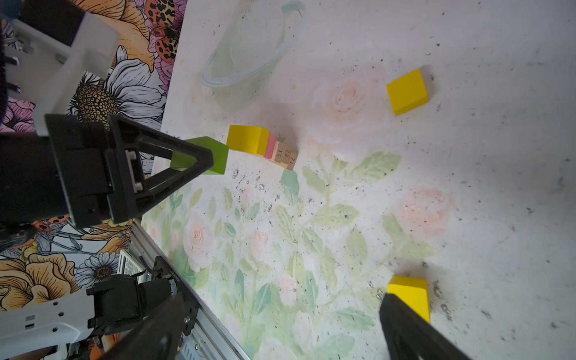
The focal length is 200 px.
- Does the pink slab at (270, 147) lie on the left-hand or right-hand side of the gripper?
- Going by the photo, left.
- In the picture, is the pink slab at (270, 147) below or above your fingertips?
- The pink slab at (270, 147) appears above the fingertips in the picture.
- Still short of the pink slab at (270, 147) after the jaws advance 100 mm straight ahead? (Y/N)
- Y
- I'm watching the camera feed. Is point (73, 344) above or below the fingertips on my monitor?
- In the photo, point (73, 344) is below the fingertips.
